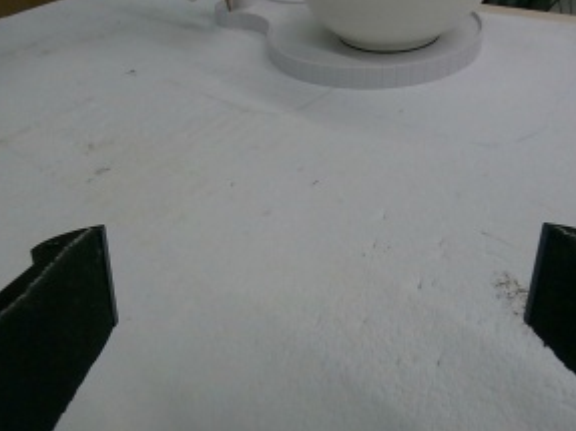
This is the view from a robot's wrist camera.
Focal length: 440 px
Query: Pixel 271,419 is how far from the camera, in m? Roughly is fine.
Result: 0.14
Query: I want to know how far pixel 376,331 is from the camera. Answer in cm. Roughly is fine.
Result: 16
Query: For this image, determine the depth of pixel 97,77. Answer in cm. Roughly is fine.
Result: 36
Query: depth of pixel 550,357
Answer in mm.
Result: 147
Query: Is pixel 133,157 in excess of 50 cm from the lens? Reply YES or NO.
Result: NO
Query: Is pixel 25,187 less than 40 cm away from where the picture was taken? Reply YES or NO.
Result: YES
